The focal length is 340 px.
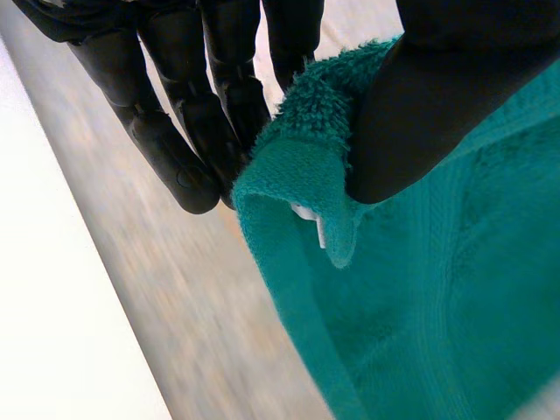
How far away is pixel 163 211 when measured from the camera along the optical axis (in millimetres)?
607

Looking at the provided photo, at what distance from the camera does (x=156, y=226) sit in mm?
606

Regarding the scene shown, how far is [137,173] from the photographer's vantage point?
62.8cm

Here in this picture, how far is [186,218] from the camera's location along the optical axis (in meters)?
0.600

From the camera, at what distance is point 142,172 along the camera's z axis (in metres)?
0.626

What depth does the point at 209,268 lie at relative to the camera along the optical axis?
0.581 meters

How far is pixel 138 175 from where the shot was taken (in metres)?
0.627

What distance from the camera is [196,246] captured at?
587 millimetres
